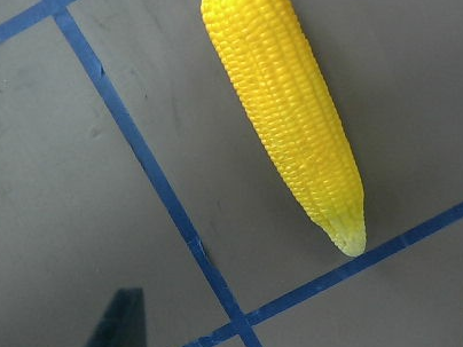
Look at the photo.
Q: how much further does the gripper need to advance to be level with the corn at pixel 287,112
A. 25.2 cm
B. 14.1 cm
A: B
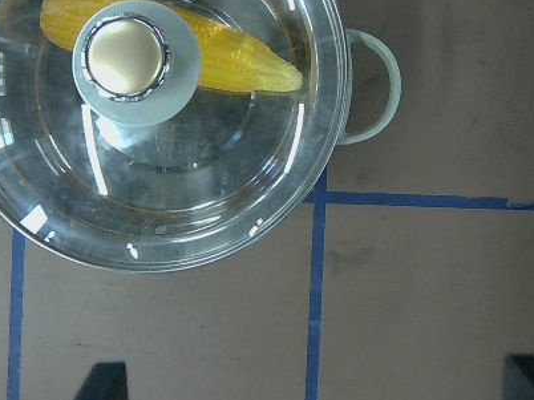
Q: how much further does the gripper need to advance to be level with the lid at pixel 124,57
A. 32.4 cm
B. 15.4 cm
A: B
